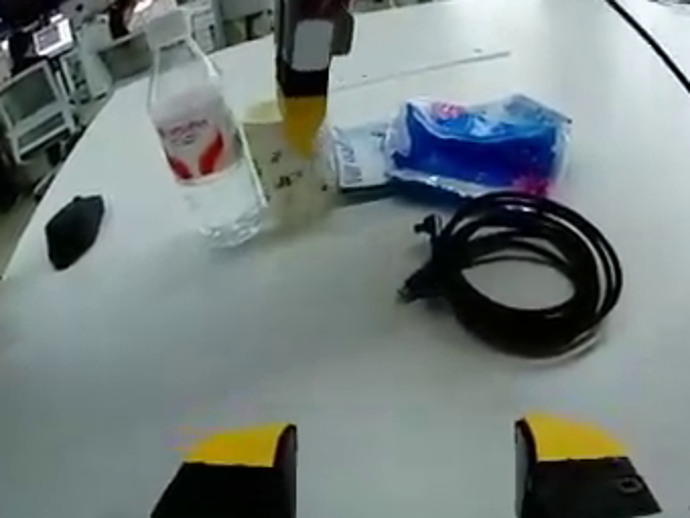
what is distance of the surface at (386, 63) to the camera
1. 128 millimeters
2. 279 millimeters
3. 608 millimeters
3
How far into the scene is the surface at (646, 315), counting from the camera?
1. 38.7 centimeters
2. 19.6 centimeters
2
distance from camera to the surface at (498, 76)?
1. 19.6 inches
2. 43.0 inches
1
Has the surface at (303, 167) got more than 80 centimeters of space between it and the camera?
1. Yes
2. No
2
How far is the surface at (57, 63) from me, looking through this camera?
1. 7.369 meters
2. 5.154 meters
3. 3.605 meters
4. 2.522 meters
4
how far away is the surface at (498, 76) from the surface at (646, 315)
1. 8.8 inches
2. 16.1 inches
2
